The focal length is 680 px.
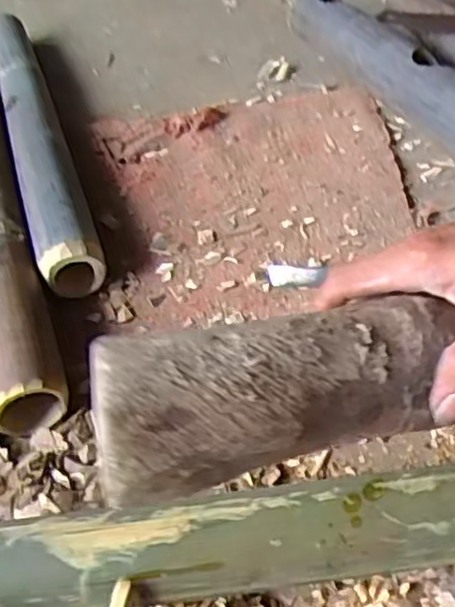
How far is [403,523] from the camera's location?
0.40 metres

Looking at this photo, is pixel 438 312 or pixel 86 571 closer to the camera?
pixel 438 312

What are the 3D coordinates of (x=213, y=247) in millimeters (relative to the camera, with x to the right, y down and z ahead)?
(-13, -55, 675)

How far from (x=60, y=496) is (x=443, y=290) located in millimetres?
338

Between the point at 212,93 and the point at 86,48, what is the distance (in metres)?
0.25

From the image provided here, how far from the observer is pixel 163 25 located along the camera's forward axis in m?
1.11

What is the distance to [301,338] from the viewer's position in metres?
0.28

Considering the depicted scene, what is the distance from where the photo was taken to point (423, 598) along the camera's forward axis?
0.42m

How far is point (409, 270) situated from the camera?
11.80 inches

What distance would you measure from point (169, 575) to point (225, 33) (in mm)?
859

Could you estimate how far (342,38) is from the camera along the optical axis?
2.724 feet

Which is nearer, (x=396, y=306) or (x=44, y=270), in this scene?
(x=396, y=306)

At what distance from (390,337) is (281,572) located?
19.2 cm

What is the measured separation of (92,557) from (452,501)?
0.22 m

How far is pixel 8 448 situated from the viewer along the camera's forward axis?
53.9 cm

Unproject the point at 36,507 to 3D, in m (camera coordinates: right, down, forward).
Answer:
(-0.137, 0.148, 0.508)

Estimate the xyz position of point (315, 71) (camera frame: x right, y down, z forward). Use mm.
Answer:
(115, -302, 872)

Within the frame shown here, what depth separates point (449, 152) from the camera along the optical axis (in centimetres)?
70.3

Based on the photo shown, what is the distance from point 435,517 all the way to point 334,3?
2.233ft

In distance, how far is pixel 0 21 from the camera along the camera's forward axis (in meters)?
1.02

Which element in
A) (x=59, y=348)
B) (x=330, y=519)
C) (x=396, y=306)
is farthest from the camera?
(x=59, y=348)

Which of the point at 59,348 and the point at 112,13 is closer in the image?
the point at 59,348

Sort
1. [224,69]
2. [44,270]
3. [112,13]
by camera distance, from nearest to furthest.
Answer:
1. [44,270]
2. [224,69]
3. [112,13]
